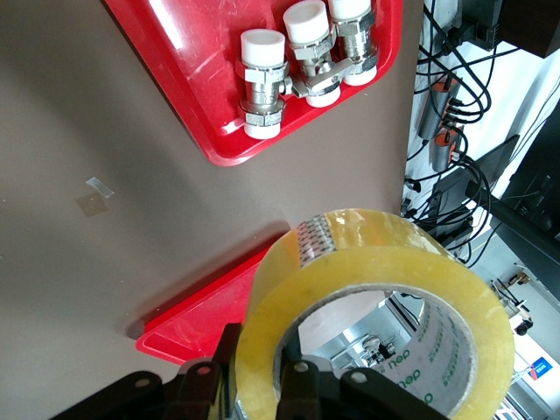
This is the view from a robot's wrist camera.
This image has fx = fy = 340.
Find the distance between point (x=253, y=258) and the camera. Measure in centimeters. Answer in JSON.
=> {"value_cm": 59.6}
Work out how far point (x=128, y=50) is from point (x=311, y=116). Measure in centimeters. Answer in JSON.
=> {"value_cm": 21.2}
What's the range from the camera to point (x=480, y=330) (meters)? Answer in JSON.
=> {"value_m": 0.127}
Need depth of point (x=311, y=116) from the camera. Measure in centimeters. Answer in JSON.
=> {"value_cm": 41.7}
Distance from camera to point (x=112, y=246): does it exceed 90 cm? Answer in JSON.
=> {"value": false}
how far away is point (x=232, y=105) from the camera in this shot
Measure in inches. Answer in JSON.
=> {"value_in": 14.7}
